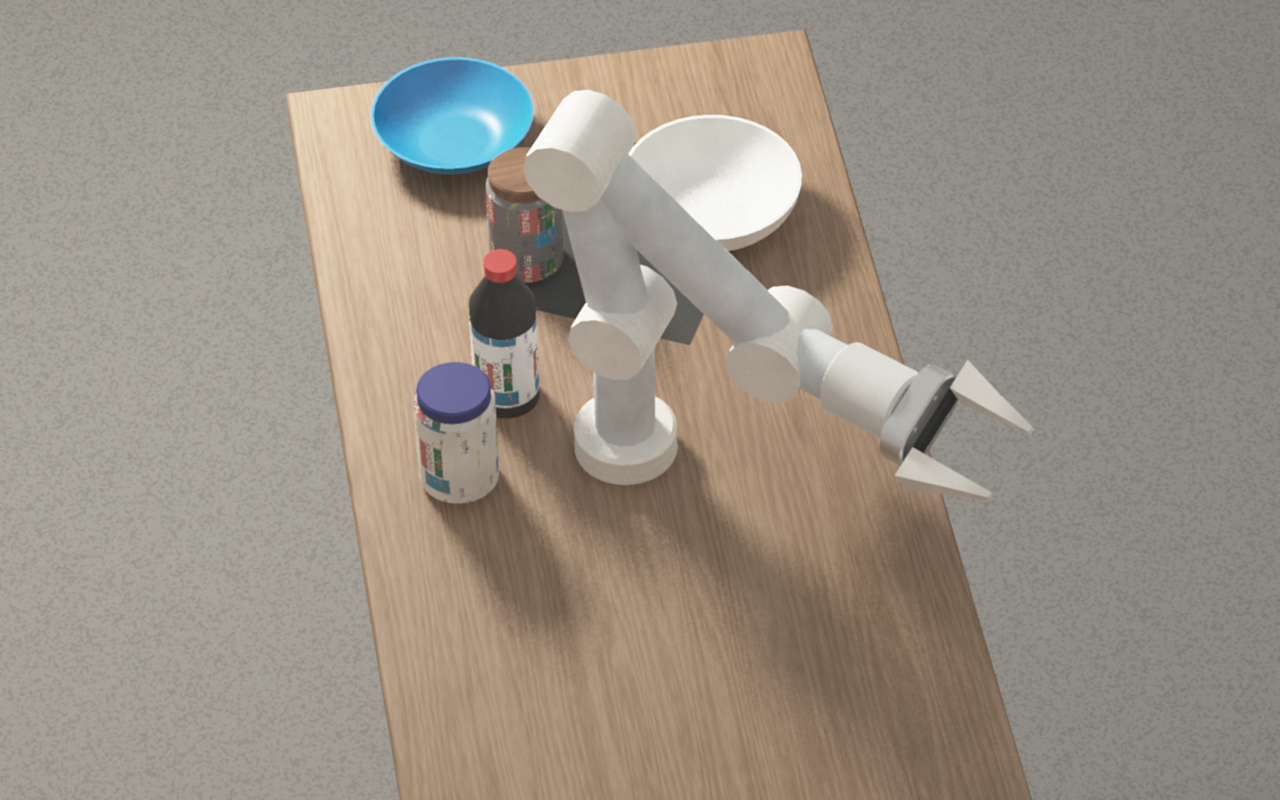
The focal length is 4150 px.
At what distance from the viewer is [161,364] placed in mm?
5203

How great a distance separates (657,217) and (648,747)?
46.7cm

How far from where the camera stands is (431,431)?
12.403 ft

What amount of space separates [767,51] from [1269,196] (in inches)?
51.34

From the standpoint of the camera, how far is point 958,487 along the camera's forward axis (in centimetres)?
368.3

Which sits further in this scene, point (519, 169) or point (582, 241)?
point (519, 169)

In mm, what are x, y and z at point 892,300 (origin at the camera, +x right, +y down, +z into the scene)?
(320, -126, 5260)

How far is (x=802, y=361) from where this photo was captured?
3762 mm

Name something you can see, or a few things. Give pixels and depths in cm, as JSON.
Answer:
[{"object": "bowl", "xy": [451, 114], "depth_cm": 420.9}]

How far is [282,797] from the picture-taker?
4730mm

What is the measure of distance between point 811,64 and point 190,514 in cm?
116.0

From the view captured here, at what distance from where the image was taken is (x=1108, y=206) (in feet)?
17.621

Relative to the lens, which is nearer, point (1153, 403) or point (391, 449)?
point (391, 449)

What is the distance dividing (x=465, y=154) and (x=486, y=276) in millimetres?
376

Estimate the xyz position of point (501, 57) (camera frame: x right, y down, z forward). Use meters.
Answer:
(-0.186, -0.461, 5.586)

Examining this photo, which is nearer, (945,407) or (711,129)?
(945,407)

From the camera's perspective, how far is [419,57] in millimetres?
5589

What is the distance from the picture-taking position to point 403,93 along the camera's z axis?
4200 mm
